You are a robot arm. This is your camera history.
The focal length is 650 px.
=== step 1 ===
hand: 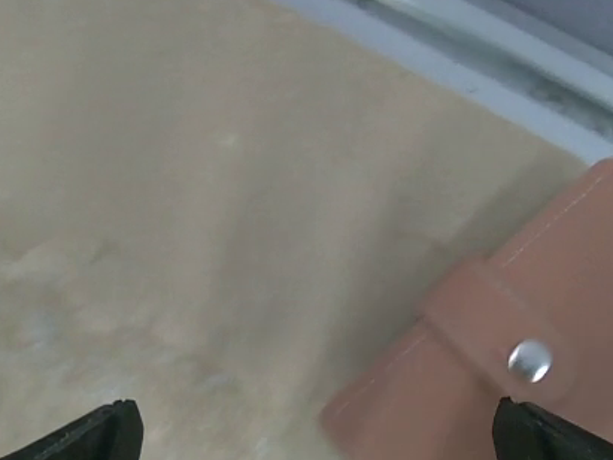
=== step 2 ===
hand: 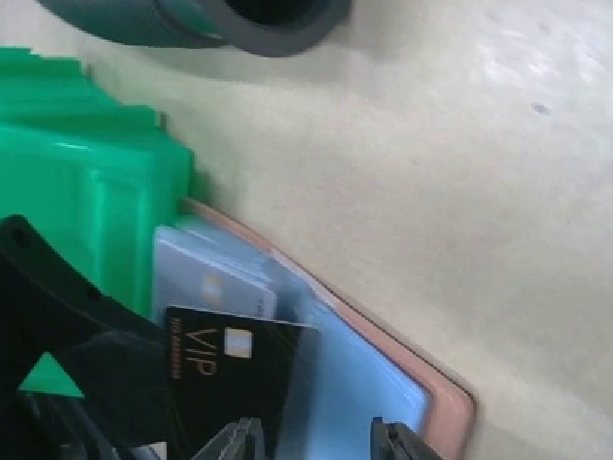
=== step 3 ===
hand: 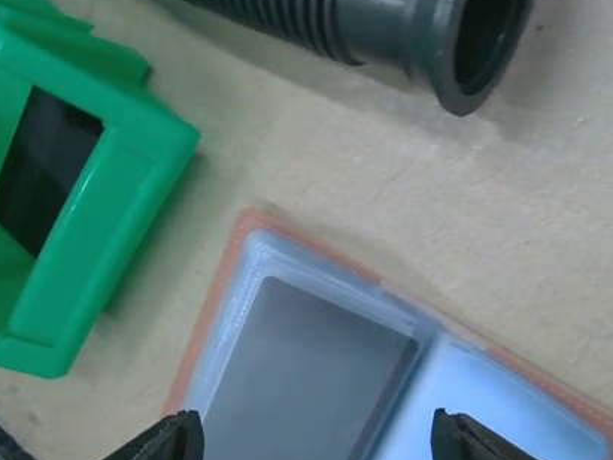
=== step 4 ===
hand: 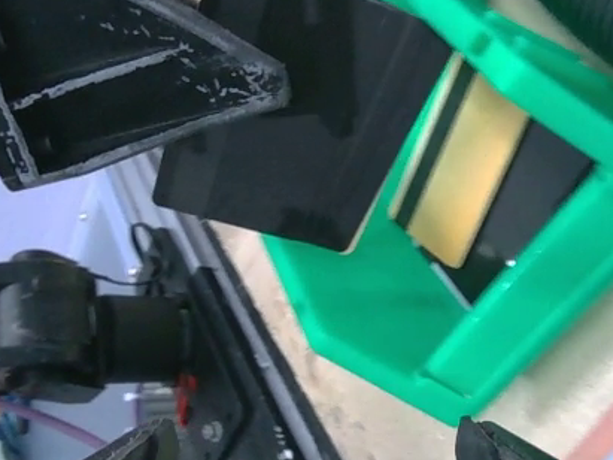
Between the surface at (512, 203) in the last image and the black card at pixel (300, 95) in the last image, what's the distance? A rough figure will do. Somewhere around 10 cm.
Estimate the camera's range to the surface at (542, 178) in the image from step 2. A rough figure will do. It's 15 cm away.
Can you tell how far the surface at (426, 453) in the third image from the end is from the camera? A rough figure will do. 11 cm, roughly.
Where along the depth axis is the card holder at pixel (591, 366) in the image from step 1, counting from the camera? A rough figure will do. Approximately 17 cm.
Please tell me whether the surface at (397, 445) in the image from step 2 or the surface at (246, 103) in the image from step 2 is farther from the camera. The surface at (246, 103) in the image from step 2 is farther.
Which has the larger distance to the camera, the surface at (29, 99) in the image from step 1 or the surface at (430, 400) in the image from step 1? The surface at (29, 99) in the image from step 1 is farther.
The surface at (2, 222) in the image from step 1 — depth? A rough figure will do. It's 21 cm away.
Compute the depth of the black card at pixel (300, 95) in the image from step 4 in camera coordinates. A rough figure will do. Roughly 21 cm.
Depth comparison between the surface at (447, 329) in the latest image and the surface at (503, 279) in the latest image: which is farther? The surface at (447, 329) in the latest image is the farther one.
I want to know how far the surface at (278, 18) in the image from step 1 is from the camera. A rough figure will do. Close to 21 cm.
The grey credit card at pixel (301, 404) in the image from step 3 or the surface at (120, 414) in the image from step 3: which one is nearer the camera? It looks like the grey credit card at pixel (301, 404) in the image from step 3 is nearer.
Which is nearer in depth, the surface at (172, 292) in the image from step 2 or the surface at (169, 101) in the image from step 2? The nearer one is the surface at (172, 292) in the image from step 2.
